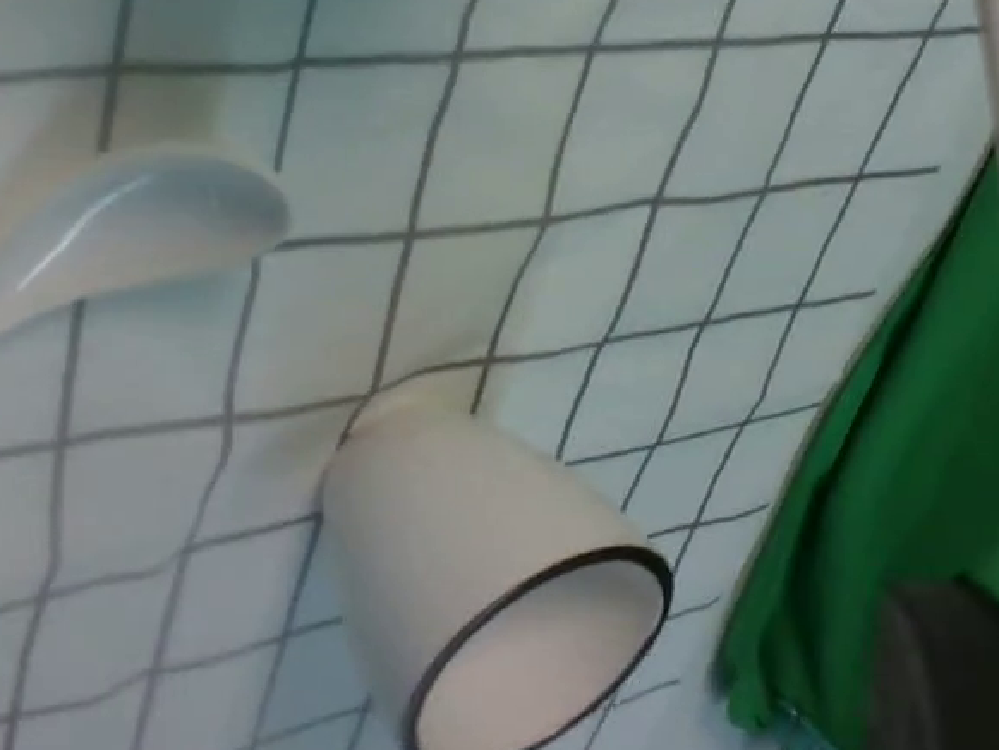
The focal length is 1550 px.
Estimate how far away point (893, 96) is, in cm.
44.8
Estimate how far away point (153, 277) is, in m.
0.33
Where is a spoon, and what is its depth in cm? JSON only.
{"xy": [165, 215], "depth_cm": 31.3}
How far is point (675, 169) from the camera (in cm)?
41.3
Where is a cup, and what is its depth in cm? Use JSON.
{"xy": [502, 575], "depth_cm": 34.8}
